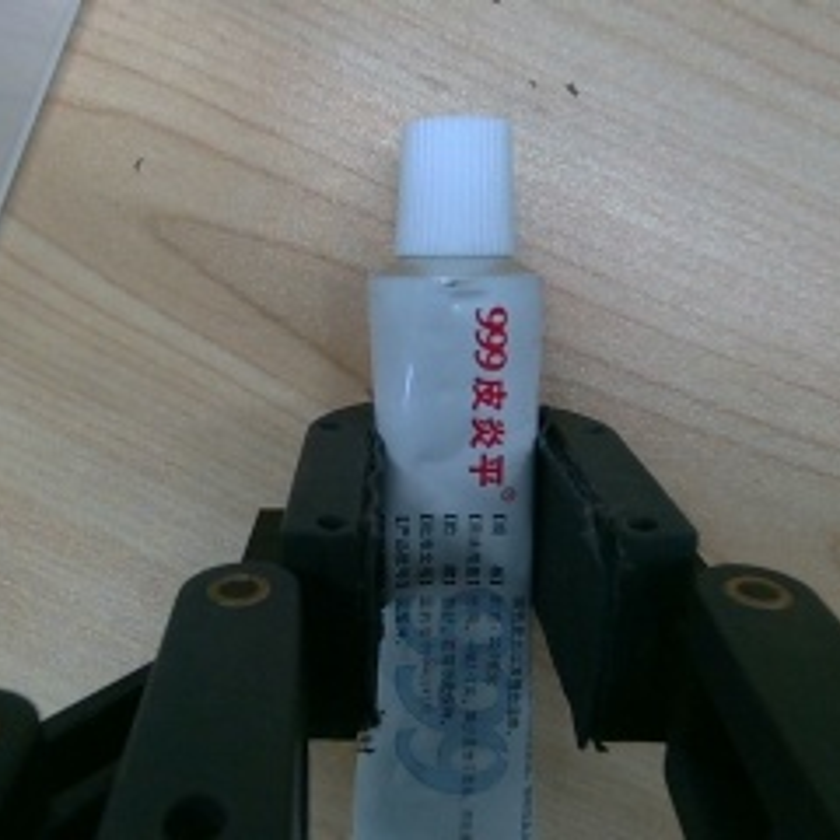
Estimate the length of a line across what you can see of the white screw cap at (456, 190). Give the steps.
Real size ≈ 1.5 cm
Opposite edges: (456, 117), (456, 257)
Apparent size = 257 − 117 = 140 px
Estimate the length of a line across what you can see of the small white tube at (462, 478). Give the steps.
Real size ≈ 1.7 cm
Opposite edges: (386, 477), (533, 480)
Apparent size = √((533 − 386)² + (480 − 477)²) = 147 px
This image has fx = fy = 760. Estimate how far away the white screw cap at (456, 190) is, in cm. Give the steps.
Distance = focal length × real size / apparent size = 760 × 1.5 / 140 = 8.1 cm
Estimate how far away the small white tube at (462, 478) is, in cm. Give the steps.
Distance = focal length × real size / apparent size = 760 × 1.7 / 147 = 8.8 cm
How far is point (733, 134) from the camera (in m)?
0.104
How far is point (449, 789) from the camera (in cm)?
9.1
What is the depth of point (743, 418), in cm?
11.0
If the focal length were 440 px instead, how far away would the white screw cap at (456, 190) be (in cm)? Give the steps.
Distance = focal length × real size / apparent size = 440 × 1.5 / 140 = 4.7 cm
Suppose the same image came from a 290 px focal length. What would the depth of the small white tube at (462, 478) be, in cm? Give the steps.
Distance = focal length × real size / apparent size = 290 × 1.7 / 147 = 3.4 cm
